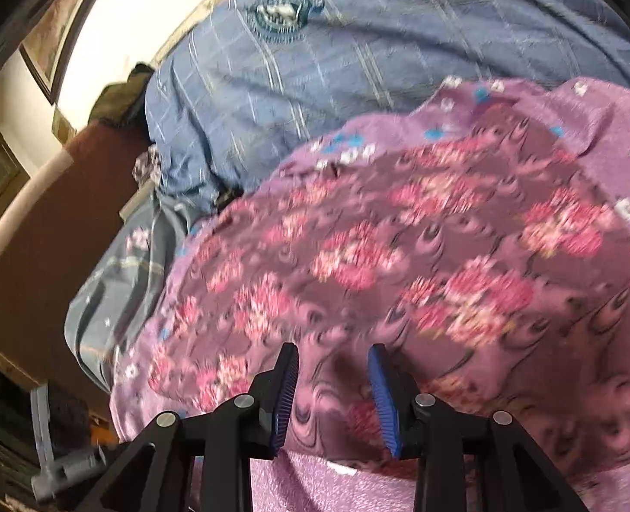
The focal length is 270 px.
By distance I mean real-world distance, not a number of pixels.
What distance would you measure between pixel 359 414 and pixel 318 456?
0.04 m

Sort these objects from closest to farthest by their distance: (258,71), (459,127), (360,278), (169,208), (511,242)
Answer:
(511,242), (360,278), (459,127), (258,71), (169,208)

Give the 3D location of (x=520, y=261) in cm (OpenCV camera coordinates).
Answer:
(10.9, 0.0, 11.0)

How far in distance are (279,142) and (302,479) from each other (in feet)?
1.52

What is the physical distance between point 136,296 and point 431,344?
1.632ft

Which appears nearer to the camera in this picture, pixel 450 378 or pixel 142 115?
pixel 450 378

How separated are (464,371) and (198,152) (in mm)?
592

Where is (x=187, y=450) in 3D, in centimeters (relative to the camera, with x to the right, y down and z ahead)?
(-4.0, 5.7, 5.7)

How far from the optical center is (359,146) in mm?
334

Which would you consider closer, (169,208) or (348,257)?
(348,257)

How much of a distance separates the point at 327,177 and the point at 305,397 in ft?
0.85

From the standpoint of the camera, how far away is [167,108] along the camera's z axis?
1.627 feet

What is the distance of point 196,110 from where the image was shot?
0.48m

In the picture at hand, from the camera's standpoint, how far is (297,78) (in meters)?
0.36

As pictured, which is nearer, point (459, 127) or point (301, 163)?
point (459, 127)

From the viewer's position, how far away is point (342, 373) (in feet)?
0.44

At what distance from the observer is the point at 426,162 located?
23.0 centimetres

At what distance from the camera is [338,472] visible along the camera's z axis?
0.338ft

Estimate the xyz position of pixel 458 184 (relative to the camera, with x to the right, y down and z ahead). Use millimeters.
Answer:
(111, -58, 182)

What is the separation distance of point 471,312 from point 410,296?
39mm

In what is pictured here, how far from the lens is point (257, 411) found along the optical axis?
7.3 cm

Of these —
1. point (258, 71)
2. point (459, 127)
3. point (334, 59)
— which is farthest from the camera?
point (258, 71)

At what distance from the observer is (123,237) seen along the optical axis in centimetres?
53.1
